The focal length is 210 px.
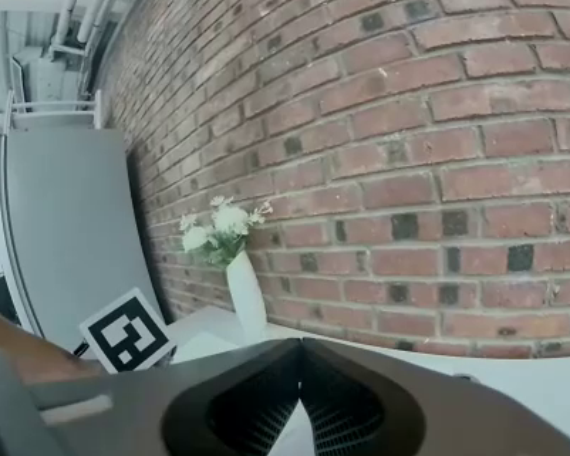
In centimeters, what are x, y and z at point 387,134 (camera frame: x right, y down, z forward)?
(15.8, -14.9, 30.1)

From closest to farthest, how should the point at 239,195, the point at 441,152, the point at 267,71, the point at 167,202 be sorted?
the point at 441,152, the point at 267,71, the point at 239,195, the point at 167,202

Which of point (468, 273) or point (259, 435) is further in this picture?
point (468, 273)

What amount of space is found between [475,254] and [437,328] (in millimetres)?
148

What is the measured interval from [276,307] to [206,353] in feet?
0.655

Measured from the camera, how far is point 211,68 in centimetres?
50.5

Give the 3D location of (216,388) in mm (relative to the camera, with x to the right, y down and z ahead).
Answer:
(-22, 49, 56)

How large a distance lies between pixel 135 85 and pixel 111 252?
78.4 centimetres

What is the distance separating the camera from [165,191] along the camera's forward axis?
0.756 m

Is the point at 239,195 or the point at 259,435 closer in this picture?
the point at 259,435

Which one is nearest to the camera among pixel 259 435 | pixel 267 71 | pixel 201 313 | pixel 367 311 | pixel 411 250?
pixel 259 435

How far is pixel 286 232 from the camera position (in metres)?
0.454

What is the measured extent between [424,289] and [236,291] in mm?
398

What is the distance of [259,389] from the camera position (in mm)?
67

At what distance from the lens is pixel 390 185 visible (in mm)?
314

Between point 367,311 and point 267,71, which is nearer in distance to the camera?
point 367,311

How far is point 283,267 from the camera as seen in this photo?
478 mm

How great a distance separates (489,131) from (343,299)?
0.379 metres

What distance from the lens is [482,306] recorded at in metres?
0.249

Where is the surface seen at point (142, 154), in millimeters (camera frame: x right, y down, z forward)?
(-632, -329, 848)

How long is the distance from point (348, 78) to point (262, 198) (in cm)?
29.3

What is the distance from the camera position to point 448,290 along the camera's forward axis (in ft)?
0.926

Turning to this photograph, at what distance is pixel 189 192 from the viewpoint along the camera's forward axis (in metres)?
0.652
